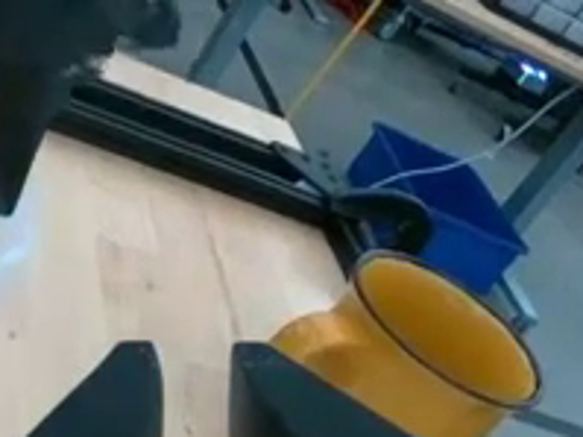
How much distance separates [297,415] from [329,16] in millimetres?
4581

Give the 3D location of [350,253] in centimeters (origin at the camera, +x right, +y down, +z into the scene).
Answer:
(3.9, 2.6, 72.8)

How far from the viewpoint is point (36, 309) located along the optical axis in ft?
1.583

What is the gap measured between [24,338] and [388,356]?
0.580 feet

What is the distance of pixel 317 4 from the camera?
178.41 inches

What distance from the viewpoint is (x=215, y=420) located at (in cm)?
49.5

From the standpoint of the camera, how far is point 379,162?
10.290 feet

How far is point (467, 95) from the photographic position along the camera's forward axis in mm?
4788

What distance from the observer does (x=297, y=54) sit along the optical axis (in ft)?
12.957

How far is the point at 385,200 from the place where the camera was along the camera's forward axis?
77.4 centimetres

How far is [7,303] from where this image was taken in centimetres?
47.0

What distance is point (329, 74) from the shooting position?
154.69 inches

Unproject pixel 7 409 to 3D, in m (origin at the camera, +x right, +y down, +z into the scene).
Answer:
(-0.129, 0.087, 0.414)

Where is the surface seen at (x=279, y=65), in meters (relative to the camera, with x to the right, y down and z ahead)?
(-0.064, -0.588, 3.724)

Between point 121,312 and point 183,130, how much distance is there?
242 millimetres
